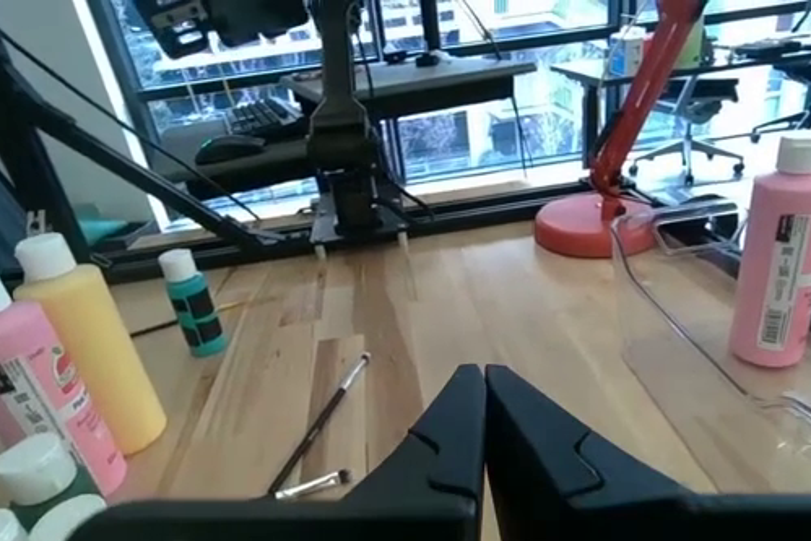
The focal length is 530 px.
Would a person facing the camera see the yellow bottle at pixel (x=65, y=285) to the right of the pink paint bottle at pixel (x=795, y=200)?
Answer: yes
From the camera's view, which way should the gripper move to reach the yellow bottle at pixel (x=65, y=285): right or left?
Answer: left
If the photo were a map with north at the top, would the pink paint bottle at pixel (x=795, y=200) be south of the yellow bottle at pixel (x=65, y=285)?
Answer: no
